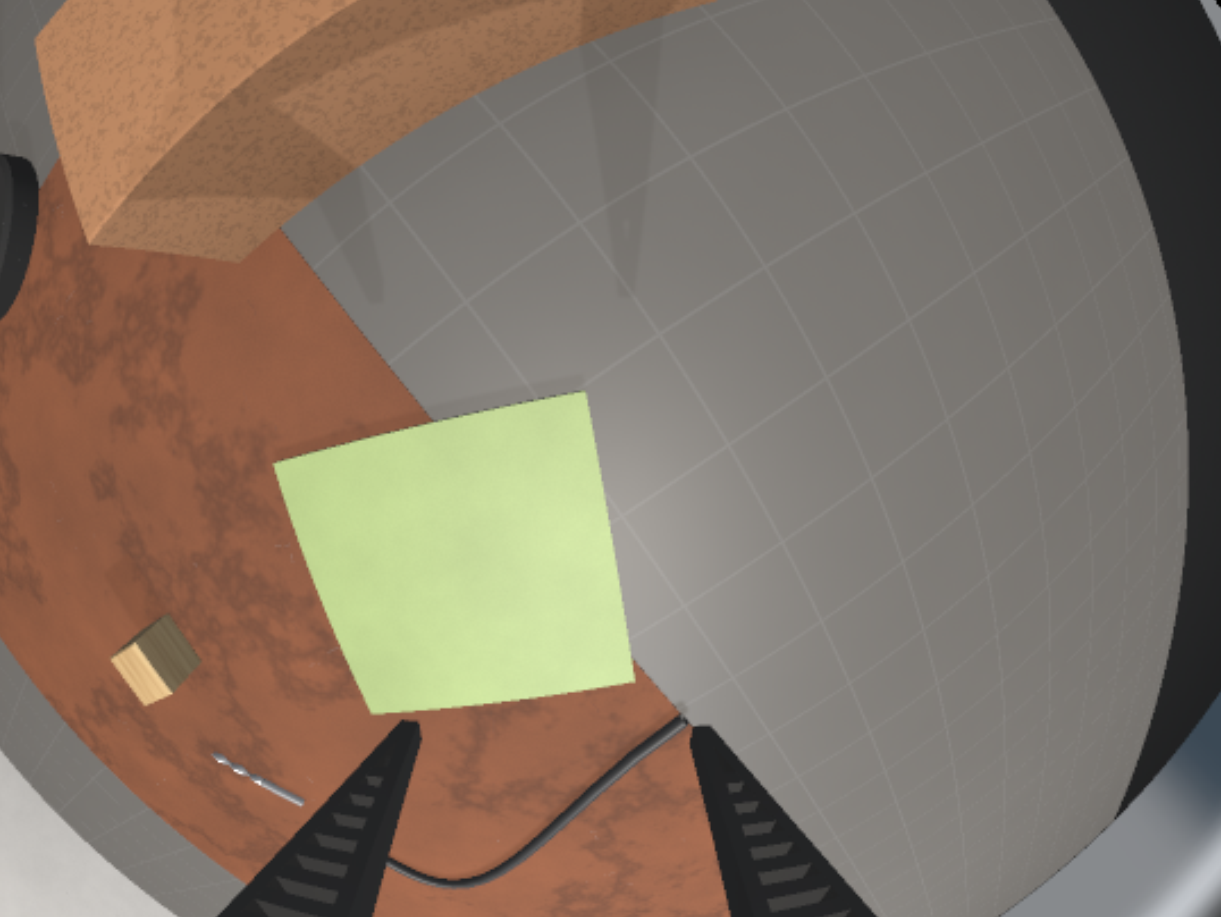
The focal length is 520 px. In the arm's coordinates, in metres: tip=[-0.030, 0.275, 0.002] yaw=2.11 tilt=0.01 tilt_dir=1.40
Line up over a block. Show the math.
Block: at (155, 661)
Where the gripper would land: (556, 587)
Error right in the image ≈ -0.170 m
Error up in the image ≈ -0.036 m
Image right, in the arm's axes = (cos(yaw), sin(yaw)) = (cos(2.11), sin(2.11)) = (-0.513, 0.858)
Image up, in the arm's axes = (-sin(yaw), cos(yaw)) = (-0.858, -0.513)
Move = error right × image right + error up × image up = -0.170 × (-0.513, 0.858) + (-0.036) × (-0.858, -0.513) = (0.118, -0.127) m
Target = tip + move = (-0.030, 0.275) + (0.118, -0.127) = (0.088, 0.148) m
Length of the move = √(0.118² + (-0.127)²) = 0.173 m
Lined up to begin with (within 0.02 m)? 0.173 ≥ 0.02, so no
